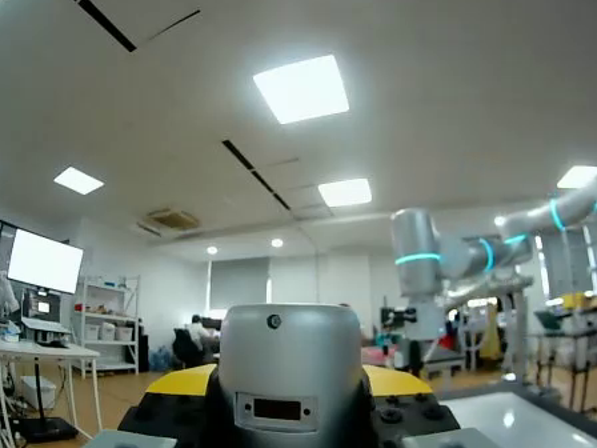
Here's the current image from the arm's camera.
Looking at this photo, what's the depth of pixel (300, 430) in m? ~0.07 m
Please estimate how far pixel (516, 140) lies from pixel (91, 326). Use m. ~6.07 m
What's the distance from my viewpoint to pixel (104, 362) in m? ~3.39 m
